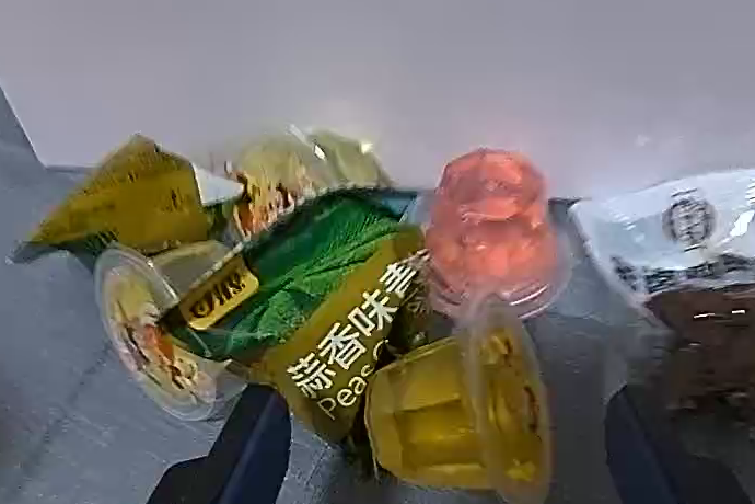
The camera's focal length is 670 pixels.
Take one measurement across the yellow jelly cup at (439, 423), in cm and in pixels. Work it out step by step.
Real size ≈ 3.7 cm
Endpoints: (368, 434), (548, 407)
Size in pixels = √((548 - 368)² + (434 - 407)²) = 182 px
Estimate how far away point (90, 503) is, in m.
0.145
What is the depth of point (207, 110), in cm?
19.5
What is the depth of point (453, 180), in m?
0.175
